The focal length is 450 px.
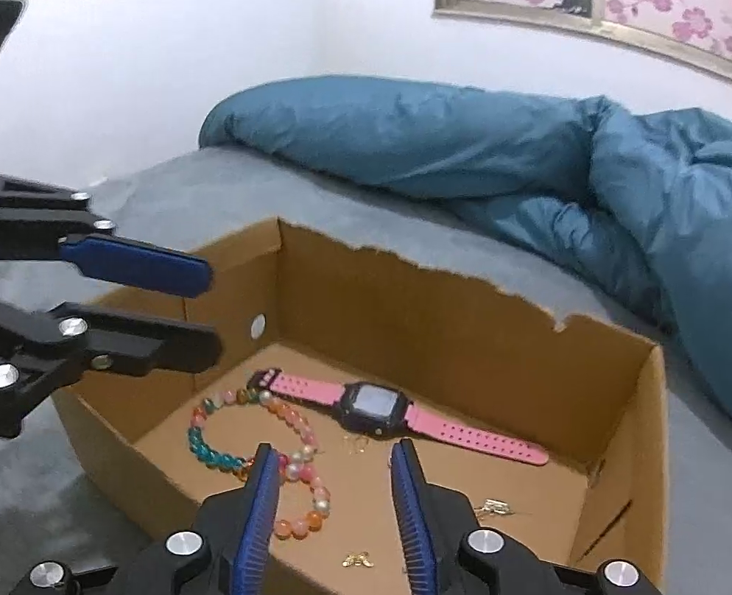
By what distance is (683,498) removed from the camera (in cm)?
26.6

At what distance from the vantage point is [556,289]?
55.1 cm

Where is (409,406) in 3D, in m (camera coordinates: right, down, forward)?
(0.032, 0.078, 0.319)

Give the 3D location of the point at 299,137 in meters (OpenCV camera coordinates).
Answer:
(-0.119, -0.299, 0.797)

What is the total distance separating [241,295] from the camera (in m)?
0.341

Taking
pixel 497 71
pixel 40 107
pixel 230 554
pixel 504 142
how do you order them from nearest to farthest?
pixel 230 554 → pixel 504 142 → pixel 40 107 → pixel 497 71

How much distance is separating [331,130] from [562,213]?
40.5cm

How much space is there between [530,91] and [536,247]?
1353 millimetres

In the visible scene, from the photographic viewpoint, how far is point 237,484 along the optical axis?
0.839 feet

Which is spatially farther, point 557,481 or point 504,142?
point 504,142

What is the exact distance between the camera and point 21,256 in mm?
139

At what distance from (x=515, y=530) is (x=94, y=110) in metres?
1.695

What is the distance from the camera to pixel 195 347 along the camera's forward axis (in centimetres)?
13.6

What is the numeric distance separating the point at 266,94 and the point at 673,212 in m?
0.834

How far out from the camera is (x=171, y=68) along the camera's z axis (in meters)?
1.492

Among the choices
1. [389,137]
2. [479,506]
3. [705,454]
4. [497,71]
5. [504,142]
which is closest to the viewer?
[479,506]

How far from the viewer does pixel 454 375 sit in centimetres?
32.5

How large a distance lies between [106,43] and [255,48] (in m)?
0.746

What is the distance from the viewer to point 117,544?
0.661 ft

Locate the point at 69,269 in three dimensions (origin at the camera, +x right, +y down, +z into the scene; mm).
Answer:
(-353, -42, 459)

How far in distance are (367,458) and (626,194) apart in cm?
40.9

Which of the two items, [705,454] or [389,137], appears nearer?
[705,454]

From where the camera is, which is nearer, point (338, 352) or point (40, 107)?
point (338, 352)
